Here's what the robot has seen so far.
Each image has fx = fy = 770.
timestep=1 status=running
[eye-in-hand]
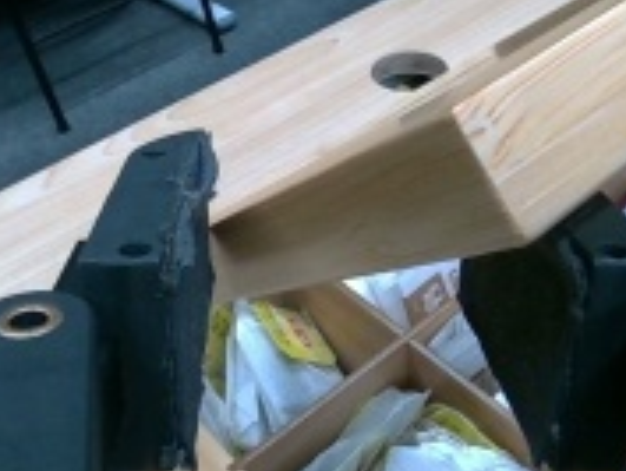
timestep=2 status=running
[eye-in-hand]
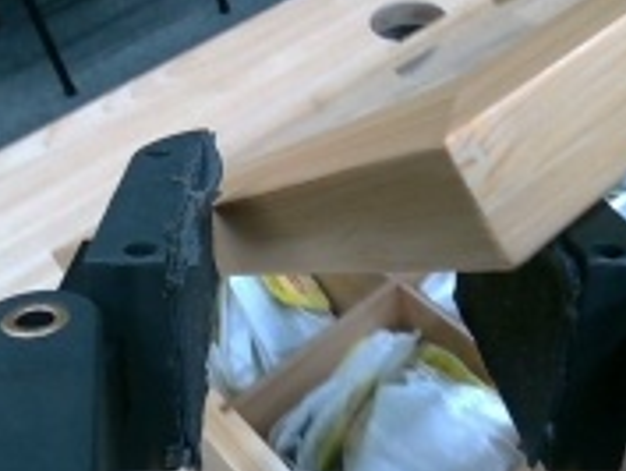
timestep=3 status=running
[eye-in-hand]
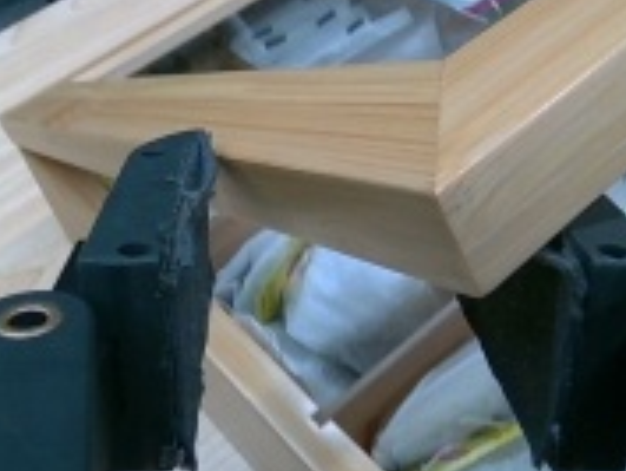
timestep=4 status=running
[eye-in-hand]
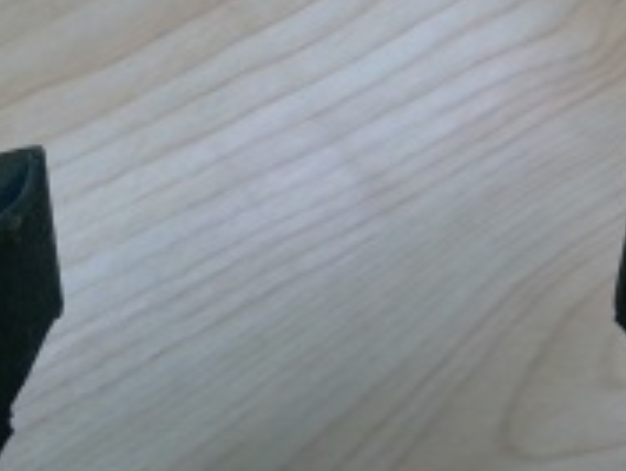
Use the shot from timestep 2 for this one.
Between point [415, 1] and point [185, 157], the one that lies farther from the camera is point [415, 1].
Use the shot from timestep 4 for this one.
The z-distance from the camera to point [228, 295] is 141 mm.
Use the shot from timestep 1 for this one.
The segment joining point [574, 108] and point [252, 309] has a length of 206 mm.
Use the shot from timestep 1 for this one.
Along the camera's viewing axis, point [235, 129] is 471 mm out.
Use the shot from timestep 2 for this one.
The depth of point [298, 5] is 525 mm.
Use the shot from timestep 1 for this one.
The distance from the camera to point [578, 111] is 78 mm.
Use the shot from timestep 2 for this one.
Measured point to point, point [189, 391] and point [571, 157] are 49 mm apart.
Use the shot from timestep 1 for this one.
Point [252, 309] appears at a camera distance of 275 mm.
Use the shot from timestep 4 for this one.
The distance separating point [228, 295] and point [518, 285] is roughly 53 mm.
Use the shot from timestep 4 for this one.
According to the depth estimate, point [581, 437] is 129 mm from the camera.
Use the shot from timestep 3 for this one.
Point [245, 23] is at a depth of 288 mm.
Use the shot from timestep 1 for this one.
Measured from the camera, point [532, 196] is 76 mm away.
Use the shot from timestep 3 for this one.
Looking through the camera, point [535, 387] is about 91 mm away.
